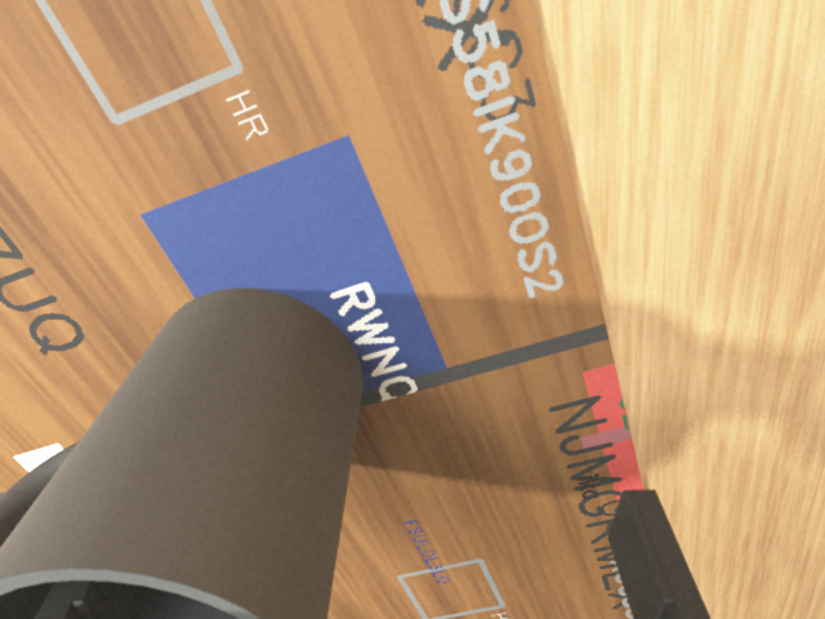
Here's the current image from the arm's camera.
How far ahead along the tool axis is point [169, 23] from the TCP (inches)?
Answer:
2.9 inches.
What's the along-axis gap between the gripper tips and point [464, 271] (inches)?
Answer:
2.7 inches.
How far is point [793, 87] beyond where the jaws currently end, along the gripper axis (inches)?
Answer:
2.9 inches.
